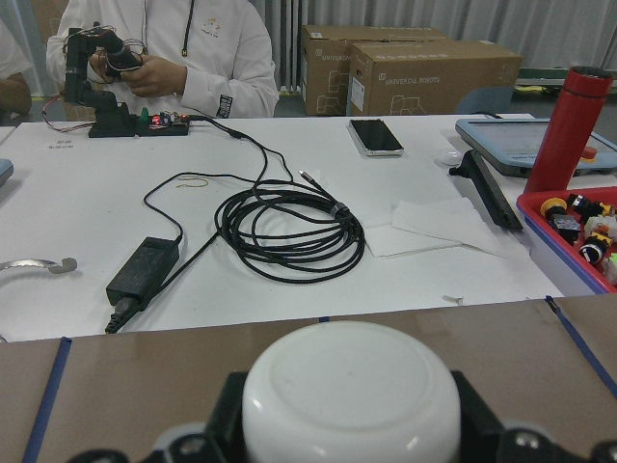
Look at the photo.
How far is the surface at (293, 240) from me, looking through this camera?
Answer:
665 mm
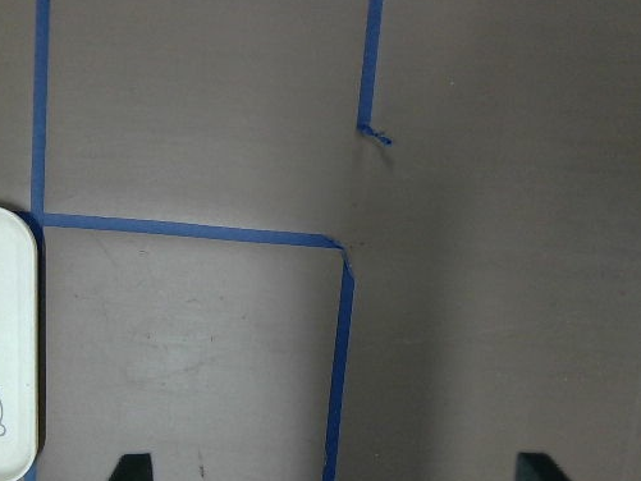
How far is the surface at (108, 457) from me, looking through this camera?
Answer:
470 mm
